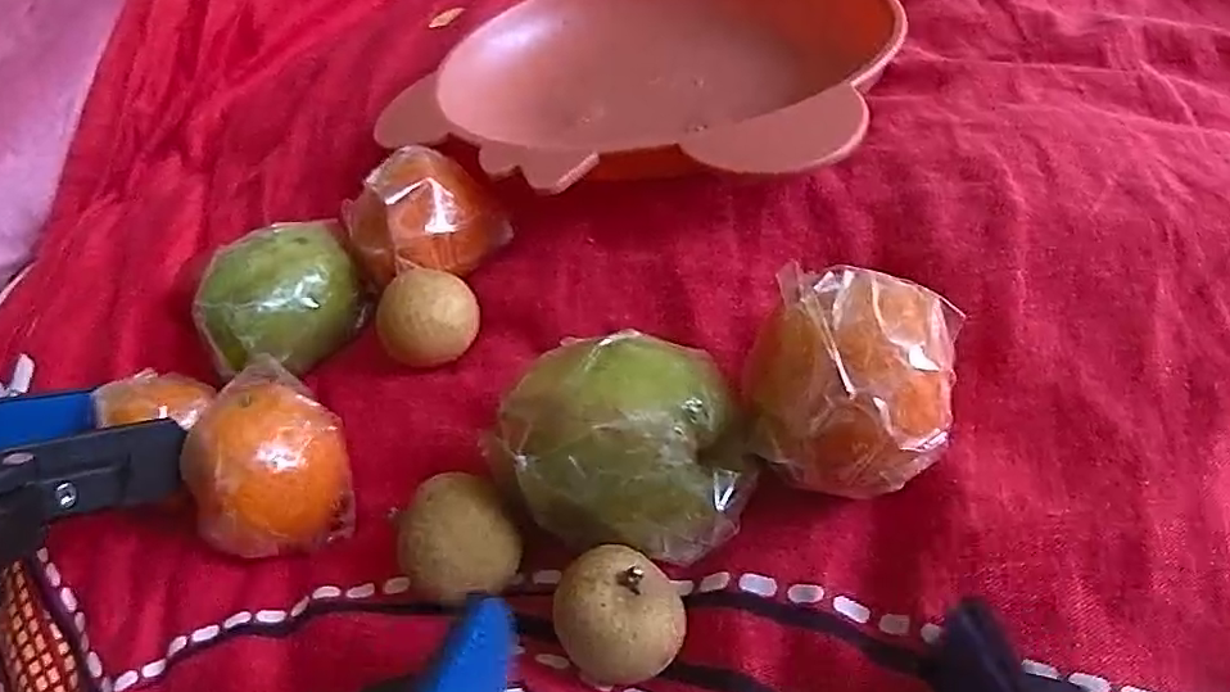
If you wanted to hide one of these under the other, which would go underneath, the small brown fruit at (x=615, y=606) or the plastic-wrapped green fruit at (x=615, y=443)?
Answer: The small brown fruit
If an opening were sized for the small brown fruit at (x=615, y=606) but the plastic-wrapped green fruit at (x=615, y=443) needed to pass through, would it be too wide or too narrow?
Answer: Too narrow
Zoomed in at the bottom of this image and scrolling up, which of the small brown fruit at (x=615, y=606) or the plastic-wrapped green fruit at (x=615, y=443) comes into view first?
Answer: The small brown fruit
